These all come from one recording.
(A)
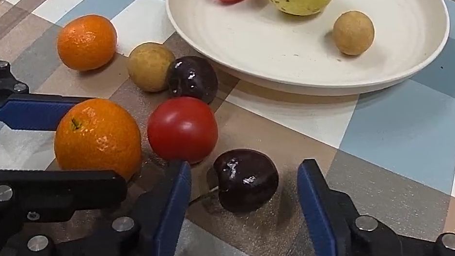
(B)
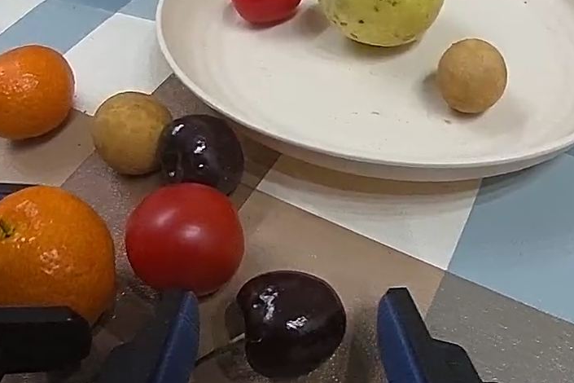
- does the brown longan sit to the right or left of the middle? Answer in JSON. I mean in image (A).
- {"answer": "left"}
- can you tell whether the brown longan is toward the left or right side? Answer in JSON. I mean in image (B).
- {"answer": "left"}
